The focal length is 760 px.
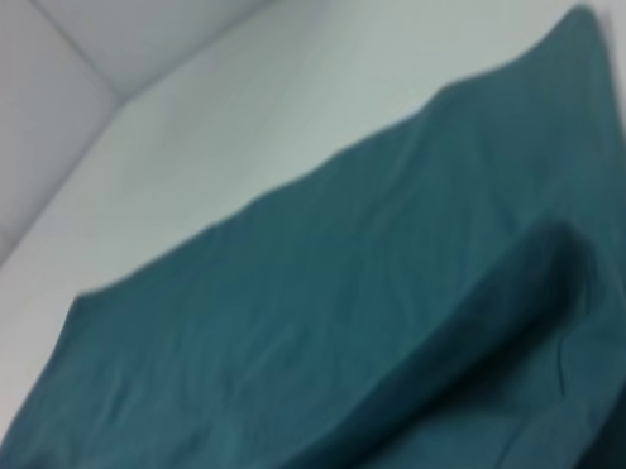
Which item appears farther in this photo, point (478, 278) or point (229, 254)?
point (229, 254)

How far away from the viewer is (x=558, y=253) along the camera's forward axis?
0.346 metres

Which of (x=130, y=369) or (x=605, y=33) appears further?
(x=130, y=369)

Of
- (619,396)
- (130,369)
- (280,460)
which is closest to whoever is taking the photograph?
(619,396)

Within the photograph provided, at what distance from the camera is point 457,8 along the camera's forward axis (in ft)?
2.233

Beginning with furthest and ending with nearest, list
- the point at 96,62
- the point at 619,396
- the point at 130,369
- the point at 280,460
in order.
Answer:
the point at 96,62 > the point at 130,369 > the point at 280,460 > the point at 619,396

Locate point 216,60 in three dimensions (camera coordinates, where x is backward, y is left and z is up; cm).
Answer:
(-120.1, 15.1, 27.5)

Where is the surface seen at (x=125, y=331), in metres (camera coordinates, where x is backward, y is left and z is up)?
(-0.641, 0.156, -0.081)

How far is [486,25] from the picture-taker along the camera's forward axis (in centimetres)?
61.1

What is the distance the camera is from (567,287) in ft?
1.100

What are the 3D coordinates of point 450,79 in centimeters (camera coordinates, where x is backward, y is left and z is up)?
(-58.0, -10.4, 11.8)

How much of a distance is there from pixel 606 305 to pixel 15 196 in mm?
1108

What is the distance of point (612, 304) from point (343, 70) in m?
0.504

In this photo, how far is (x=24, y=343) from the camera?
81.3 cm

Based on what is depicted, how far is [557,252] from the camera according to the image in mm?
347

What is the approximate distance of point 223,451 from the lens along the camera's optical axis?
1.377ft

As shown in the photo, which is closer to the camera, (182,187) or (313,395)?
(313,395)

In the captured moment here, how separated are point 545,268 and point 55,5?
1228mm

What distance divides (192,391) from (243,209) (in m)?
0.215

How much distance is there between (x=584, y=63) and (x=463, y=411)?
24.8 centimetres

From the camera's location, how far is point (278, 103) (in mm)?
832

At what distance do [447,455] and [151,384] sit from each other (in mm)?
285

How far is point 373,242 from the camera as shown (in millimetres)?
474
